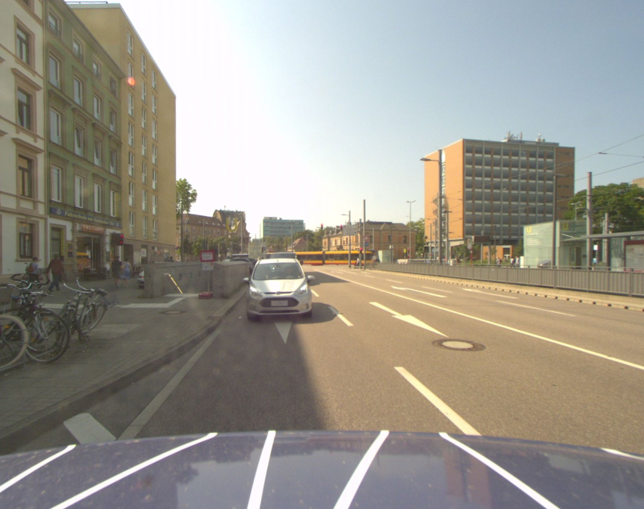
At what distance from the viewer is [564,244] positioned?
3000 cm

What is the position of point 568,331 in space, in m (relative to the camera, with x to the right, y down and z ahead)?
(5.13, 1.67, 7.99)

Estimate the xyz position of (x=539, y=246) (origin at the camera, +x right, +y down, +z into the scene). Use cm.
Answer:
(1794, -56, 3152)

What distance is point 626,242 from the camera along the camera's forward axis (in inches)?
945

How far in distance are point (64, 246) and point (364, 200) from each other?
34.4 m

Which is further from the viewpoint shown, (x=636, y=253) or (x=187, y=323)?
(x=636, y=253)

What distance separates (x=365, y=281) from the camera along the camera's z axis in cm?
2264

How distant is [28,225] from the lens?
15672mm

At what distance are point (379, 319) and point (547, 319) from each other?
14.4ft

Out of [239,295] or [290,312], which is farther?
[239,295]

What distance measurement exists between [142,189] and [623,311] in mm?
33268

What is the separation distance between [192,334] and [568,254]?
32.1 metres

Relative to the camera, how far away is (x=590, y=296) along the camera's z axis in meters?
13.4

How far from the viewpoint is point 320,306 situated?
1148 centimetres

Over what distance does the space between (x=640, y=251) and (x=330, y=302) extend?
21643 mm

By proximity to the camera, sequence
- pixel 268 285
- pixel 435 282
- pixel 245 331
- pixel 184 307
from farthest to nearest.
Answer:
pixel 435 282 → pixel 184 307 → pixel 268 285 → pixel 245 331

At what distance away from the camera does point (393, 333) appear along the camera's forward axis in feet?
24.1

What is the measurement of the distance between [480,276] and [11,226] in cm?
2478

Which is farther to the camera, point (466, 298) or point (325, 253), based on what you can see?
point (325, 253)

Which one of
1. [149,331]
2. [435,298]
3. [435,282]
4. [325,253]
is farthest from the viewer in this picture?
[325,253]

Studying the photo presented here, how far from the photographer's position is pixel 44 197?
16.7 metres

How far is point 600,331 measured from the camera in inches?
325

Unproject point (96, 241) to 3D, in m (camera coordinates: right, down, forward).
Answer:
(-17.25, -1.00, 23.04)
